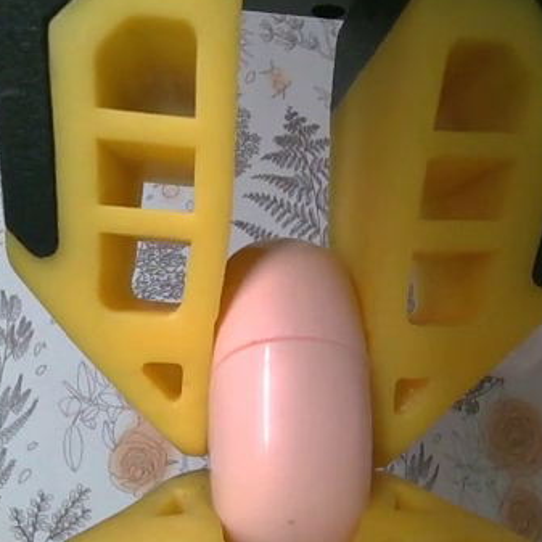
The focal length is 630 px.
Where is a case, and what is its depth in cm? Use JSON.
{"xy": [291, 402], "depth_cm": 7.1}
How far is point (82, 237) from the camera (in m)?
0.071
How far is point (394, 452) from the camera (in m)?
0.085
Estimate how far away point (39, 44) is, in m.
0.063
